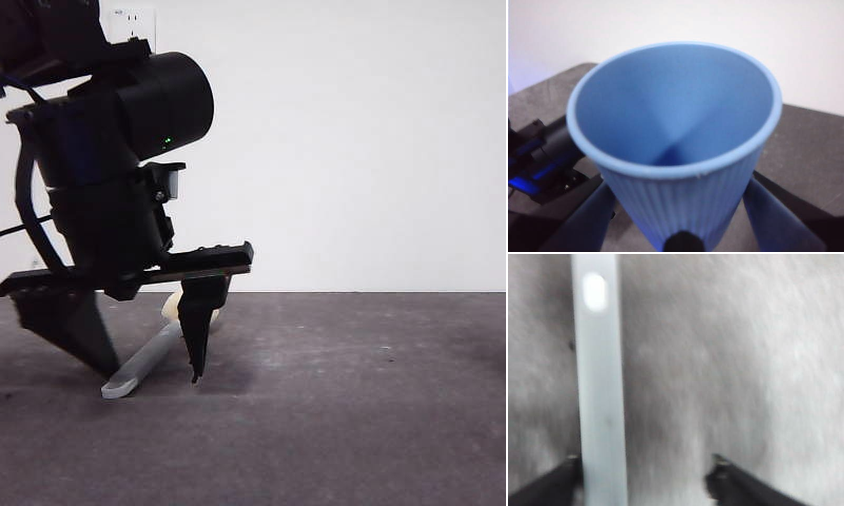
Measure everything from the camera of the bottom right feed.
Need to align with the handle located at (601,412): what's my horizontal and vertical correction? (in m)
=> left: 0.019 m, up: 0.027 m
